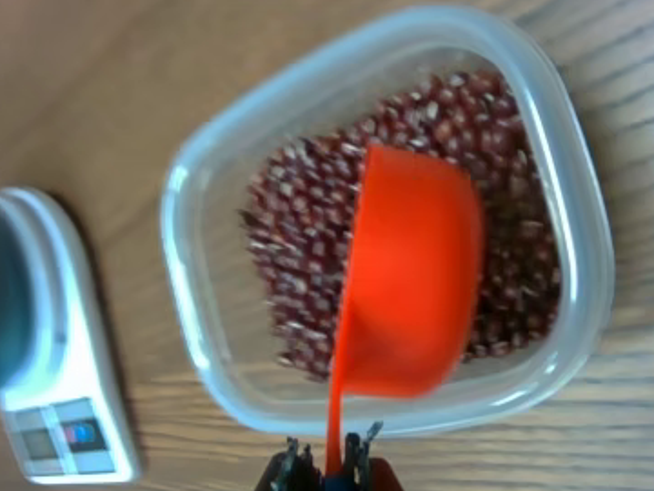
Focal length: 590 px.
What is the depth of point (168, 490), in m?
0.385
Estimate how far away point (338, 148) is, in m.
0.217
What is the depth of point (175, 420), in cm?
37.0
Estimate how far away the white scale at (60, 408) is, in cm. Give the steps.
Physical size: about 21.5 cm
Opposite edges: (7, 190), (80, 483)
Apparent size = sqrt((80 - 7)^2 + (483 - 190)^2) = 302 px
Depth = focal length * physical size / apparent size = 590 * 21.5 / 302 = 42.0 cm
